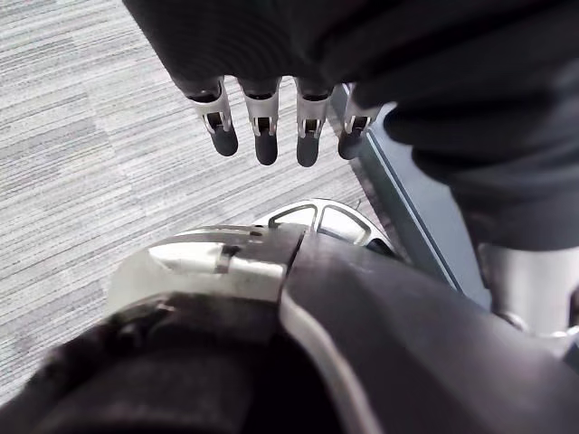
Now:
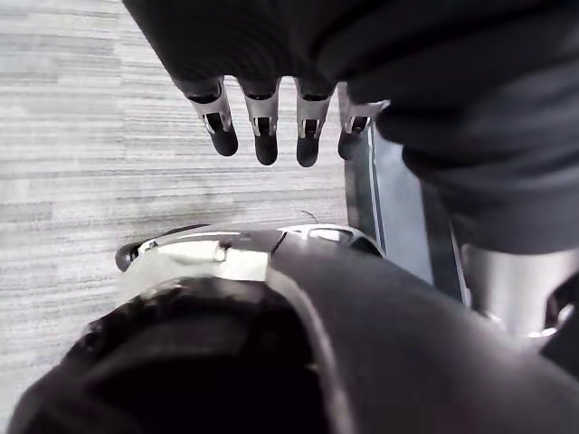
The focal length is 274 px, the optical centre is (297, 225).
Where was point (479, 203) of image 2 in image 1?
on the gripper
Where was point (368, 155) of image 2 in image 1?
hidden
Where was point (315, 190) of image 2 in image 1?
[322, 176]
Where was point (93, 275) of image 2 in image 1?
hidden
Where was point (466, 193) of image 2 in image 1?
on the gripper
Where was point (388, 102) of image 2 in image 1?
on the gripper
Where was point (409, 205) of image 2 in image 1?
hidden
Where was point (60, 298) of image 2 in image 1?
hidden
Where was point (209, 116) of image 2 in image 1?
on the gripper
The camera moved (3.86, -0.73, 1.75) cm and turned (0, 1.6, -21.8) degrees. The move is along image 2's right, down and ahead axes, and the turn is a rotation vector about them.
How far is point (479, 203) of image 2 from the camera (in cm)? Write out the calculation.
In image 1: it moves with the camera, so can't triangulate
Depth ≈ 7.0 cm
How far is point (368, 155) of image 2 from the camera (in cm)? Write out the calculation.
In image 1: hidden, so can't triangulate
Depth ≈ 53.5 cm
